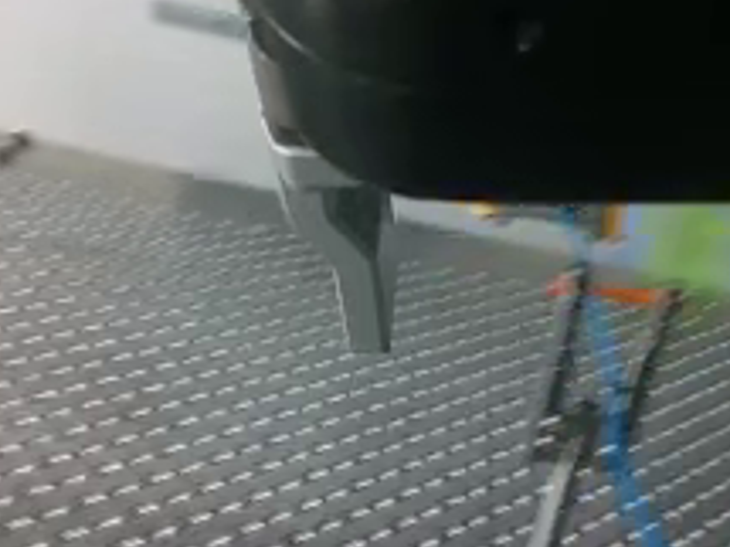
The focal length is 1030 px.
Operator: From the viewpoint of this shot, is the thin post at (541, 535) under 0.5m away?
Robot: yes
Operator: In terms of depth, which comes first from the camera: the spot at pixel (619, 52) or the spot at pixel (473, 422)?
Robot: spot at pixel (619, 52)
Operator: What's the z-distance of the spot at pixel (273, 385) from the camera (metres)?
Robot: 0.500
Operator: Distance of the spot at pixel (670, 1) from the lens (metres)?
Robot: 0.086
Operator: Say how far the thin post at (541, 535) is from the spot at pixel (49, 412). Report lengths in metres.
Robot: 0.235
Operator: I'd like to know which is nearer the camera: the spot at pixel (49, 412) or the spot at pixel (650, 242).
Robot: spot at pixel (49, 412)
Operator: Report the depth value at the spot at pixel (680, 456). Report lengths in metres.
Robot: 0.502
